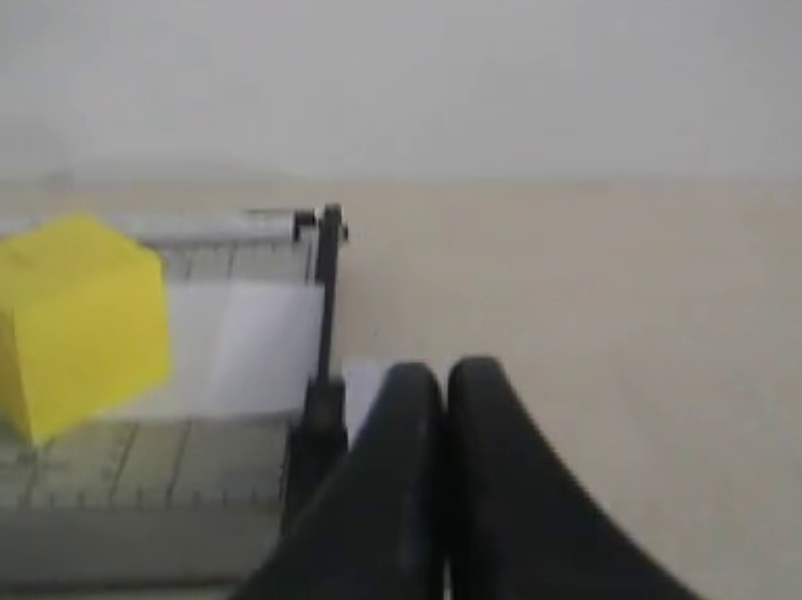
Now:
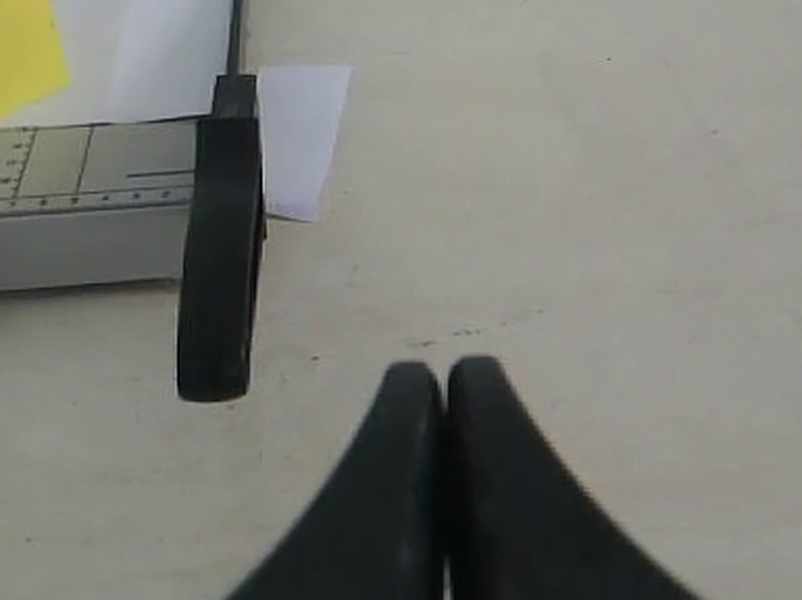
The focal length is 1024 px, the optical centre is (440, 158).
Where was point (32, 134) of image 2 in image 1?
[133, 428]
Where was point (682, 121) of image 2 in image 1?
[753, 434]
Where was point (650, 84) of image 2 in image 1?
[720, 393]
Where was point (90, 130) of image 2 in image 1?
[187, 426]
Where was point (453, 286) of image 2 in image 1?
out of view
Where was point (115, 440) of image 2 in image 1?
out of view
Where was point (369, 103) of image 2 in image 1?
hidden
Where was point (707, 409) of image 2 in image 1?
out of view
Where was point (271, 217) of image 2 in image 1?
hidden
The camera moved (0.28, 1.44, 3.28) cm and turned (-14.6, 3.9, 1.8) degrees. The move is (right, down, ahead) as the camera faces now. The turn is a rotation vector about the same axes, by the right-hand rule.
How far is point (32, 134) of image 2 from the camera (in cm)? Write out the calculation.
In image 1: (133, 428)
Lens distortion: small
Without the rotation = (133, 428) rotated by (14.6, -3.9, -1.8) degrees = (72, 174)
Disparity in x = 72 - 32 = 40 px
Pixels from centre = 72 - 440 = -368 px
Depth = (focal length * move right - pixels from centre * move ahead) / disparity = (1024 * 0.28 - (-368) * 3.28) / 40 = (286.72 - (-1207.04)) / 40 = 1493.76 / 40 = 37.3 cm
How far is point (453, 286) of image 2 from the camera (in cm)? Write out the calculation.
In image 1: out of view, so can't triangulate
Estimated depth: about 37.1 cm
